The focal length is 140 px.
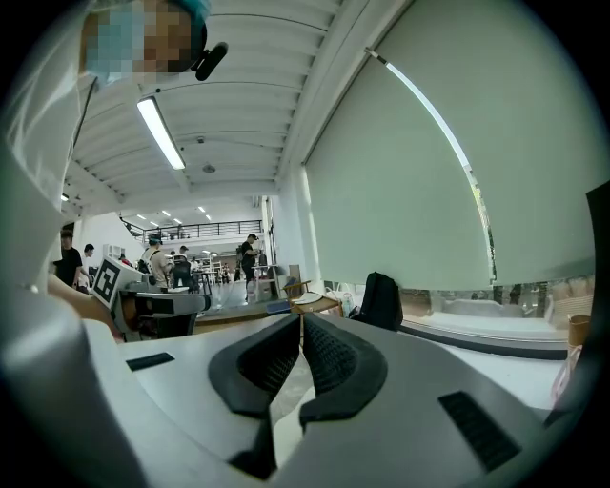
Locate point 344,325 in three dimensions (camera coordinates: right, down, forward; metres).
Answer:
(0.026, 0.058, 0.085)

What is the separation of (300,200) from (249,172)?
1.440 metres

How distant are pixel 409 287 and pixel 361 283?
461 millimetres

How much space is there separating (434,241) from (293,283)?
187.0 cm

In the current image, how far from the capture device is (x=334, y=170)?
144.3cm

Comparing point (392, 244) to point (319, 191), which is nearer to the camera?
point (392, 244)

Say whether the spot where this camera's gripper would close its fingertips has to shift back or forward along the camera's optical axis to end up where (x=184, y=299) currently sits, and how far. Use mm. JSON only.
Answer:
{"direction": "forward", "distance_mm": 41}

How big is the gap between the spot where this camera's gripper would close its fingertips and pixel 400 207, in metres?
0.960

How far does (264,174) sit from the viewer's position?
9.240 feet

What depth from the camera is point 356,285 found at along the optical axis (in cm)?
131.8

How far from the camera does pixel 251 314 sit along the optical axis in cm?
231.0

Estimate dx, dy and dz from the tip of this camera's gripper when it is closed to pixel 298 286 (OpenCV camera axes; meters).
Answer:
(-0.069, 0.490, 1.490)

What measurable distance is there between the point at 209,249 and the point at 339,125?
16.143 feet

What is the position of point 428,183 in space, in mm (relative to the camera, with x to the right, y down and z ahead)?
(672, -306, 608)

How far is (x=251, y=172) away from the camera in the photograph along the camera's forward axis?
8.648ft

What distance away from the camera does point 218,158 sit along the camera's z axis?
2024mm

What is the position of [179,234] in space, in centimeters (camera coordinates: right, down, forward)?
(-455.2, -16.0, 418.7)

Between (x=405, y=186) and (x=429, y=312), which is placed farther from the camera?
(x=429, y=312)

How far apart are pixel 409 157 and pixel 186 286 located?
383.3cm

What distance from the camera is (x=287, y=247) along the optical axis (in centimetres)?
272.2

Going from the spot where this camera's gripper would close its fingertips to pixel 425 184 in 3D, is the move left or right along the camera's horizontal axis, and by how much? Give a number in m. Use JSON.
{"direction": "right", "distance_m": 0.672}

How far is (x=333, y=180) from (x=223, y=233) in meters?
4.238

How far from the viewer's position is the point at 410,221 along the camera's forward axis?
2.455 ft

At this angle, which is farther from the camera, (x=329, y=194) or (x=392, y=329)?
(x=329, y=194)

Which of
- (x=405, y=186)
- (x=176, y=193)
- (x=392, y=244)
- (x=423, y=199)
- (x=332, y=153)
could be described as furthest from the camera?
(x=176, y=193)

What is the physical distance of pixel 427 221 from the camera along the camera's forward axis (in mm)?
647

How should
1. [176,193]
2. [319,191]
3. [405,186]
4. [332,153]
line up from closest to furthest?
[405,186] → [332,153] → [319,191] → [176,193]
